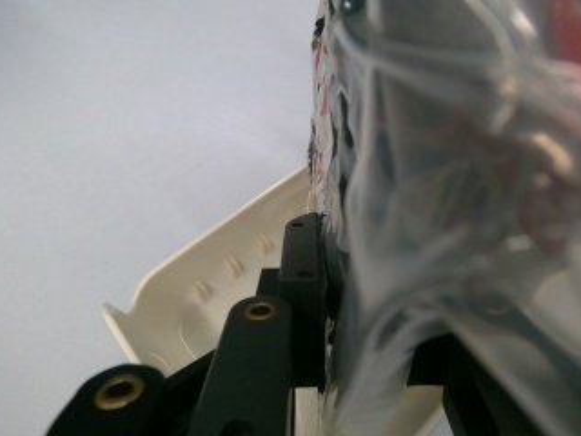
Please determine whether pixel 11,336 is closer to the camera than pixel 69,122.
yes
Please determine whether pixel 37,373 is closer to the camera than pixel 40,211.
yes
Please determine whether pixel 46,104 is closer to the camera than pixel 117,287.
no
